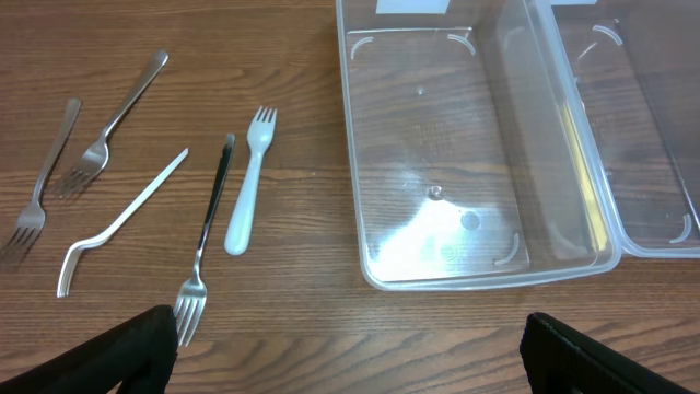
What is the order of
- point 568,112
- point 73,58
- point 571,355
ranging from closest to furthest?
point 571,355
point 568,112
point 73,58

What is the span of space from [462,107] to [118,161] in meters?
0.362

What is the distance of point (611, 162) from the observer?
1.241ft

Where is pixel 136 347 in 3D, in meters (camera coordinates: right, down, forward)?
(-0.047, 0.033, 0.077)

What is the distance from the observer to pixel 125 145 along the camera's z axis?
1.175ft

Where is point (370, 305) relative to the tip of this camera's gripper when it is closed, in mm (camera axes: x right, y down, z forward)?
(18, 63, 224)

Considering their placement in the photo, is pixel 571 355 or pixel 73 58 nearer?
pixel 571 355

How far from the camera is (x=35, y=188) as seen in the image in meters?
0.338

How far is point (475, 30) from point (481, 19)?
0.044ft

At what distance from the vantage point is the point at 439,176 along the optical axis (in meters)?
0.363

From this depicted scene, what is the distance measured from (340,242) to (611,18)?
43.9 centimetres

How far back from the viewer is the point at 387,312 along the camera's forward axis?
1.044 ft

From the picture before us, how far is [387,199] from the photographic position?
352mm

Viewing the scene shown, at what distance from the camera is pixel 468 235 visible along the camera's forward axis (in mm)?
345

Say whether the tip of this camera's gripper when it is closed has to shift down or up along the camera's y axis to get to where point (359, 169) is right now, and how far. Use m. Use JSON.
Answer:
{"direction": "up", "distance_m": 0.063}

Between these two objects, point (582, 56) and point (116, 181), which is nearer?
point (116, 181)

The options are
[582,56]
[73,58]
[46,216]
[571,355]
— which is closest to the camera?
[571,355]

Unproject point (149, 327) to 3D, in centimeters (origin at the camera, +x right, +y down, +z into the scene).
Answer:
(-4.7, 3.0, 8.2)

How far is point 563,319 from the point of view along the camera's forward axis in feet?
1.063

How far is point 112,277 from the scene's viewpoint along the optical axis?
0.316 m

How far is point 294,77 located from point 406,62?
0.420 ft

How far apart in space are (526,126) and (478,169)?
0.065 metres

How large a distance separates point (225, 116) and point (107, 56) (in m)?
0.157

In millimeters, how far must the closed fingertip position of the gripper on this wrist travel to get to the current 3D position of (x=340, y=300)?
232

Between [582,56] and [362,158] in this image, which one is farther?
[582,56]

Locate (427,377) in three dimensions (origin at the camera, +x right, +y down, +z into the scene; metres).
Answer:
(0.065, 0.153, 0.303)

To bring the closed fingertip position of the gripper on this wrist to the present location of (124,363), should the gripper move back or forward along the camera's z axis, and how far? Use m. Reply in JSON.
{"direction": "back", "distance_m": 0.022}
